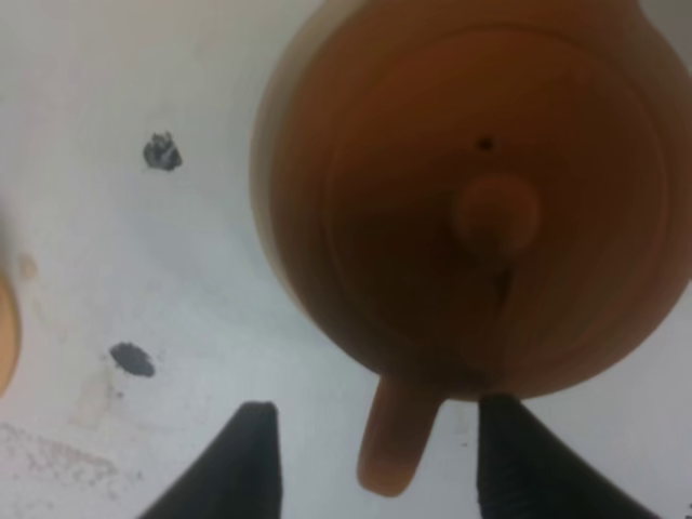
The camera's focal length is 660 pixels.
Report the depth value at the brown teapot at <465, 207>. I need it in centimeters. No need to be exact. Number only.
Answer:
11
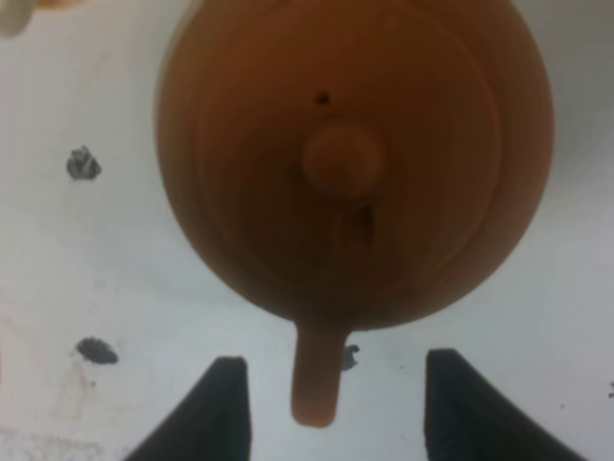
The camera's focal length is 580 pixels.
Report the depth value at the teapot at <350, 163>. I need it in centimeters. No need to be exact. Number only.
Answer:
10
